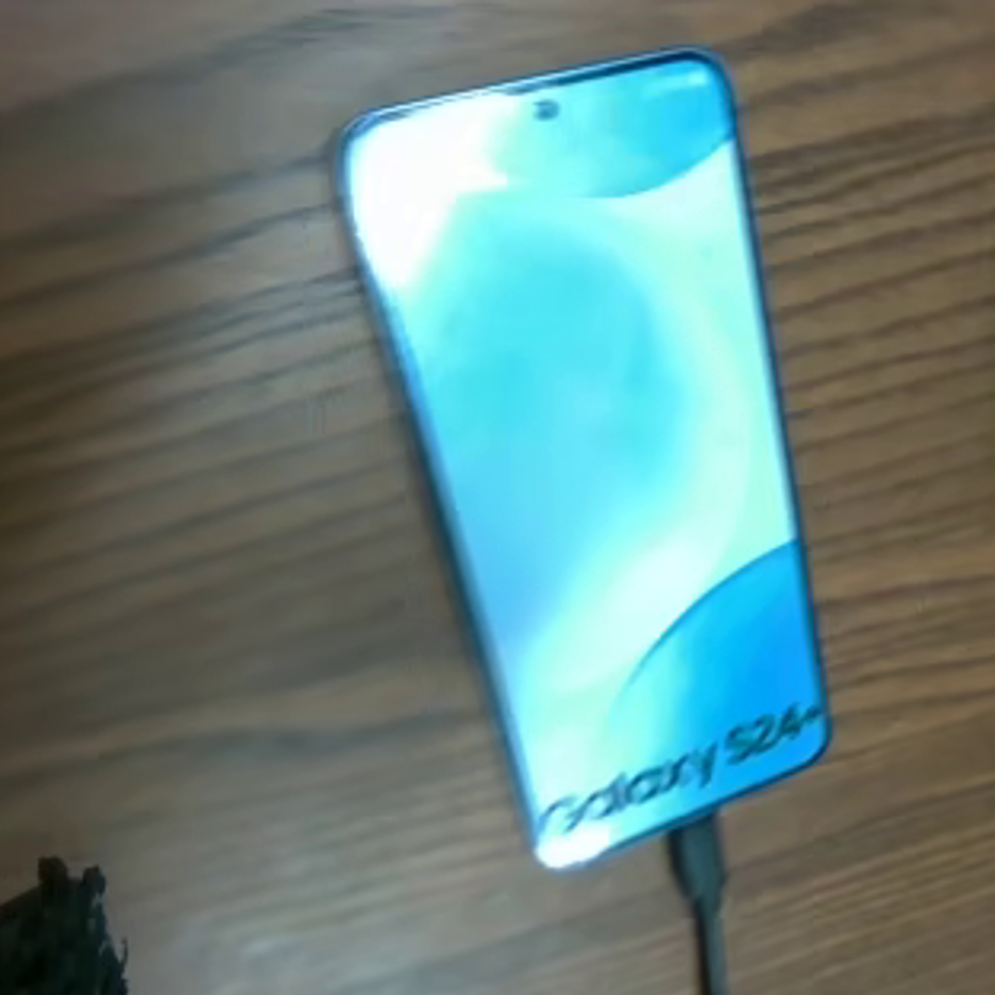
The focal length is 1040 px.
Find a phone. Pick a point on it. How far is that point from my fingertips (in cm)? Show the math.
Where the fingertips would meet: pixel (601, 942), depth ≈ 9.5 cm
Phone: pixel (550, 202), depth ≈ 18.9 cm
Ahead = object depth - fingertip depth = 18.9 - 9.5 = 9.4 cm
Right of the fingertips ≈ -1.0 cm
Down from the fingertips ≈ -10.2 cm
Total distance = √(ahead² + right² + down²) = √(9.4² + (-1.0)² + (-10.2)²) = 13.9 cm
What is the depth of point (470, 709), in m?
0.220
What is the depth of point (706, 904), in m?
0.253
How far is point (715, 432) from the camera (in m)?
0.214
